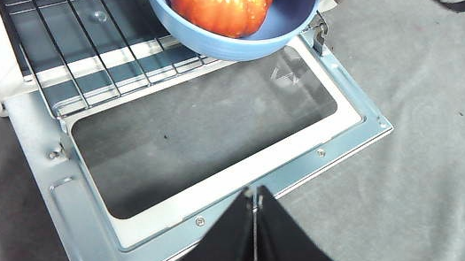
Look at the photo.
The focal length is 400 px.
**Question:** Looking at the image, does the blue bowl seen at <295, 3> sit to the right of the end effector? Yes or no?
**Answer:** yes

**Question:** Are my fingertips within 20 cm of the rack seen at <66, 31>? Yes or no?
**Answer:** no

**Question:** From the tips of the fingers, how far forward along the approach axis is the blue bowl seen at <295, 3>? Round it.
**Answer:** 24 cm

